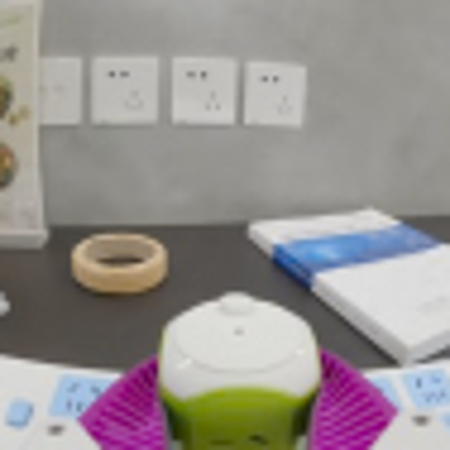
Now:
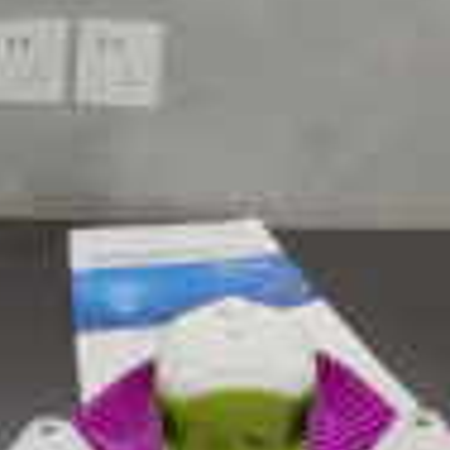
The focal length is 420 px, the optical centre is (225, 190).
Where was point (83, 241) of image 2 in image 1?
[266, 229]
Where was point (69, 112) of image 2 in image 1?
[237, 131]
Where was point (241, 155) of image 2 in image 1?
[356, 161]
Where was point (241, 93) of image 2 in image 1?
[355, 116]
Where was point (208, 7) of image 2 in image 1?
[332, 54]
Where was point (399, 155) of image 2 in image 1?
out of view
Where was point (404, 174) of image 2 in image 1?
out of view
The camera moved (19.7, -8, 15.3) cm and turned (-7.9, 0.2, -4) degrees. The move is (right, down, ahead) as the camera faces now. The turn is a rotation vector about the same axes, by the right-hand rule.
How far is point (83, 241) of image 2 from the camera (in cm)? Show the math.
In image 1: (266, 229)
Lens distortion: too large to triangulate
Depth ~ 42.6 cm
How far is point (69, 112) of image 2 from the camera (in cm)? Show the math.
In image 1: (237, 131)
Lens distortion: too large to triangulate
Depth ~ 44.4 cm
